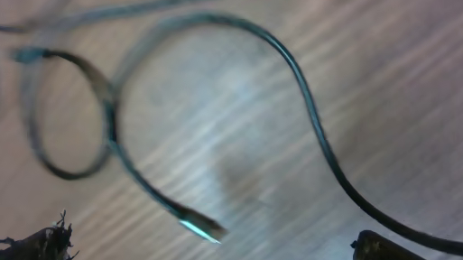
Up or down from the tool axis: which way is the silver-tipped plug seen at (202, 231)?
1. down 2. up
1. down
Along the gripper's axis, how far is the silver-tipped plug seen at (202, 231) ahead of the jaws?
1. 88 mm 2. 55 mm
1. 88 mm
